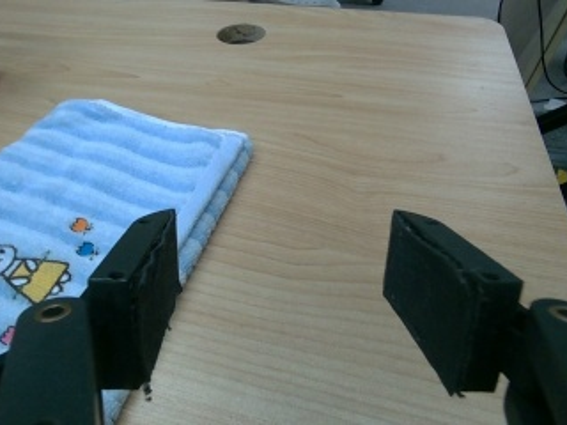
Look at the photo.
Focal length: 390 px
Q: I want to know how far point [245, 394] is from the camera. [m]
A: Approximately 0.15 meters.
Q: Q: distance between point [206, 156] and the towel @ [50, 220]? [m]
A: Approximately 0.09 meters.
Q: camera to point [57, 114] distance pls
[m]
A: Approximately 0.25 meters.
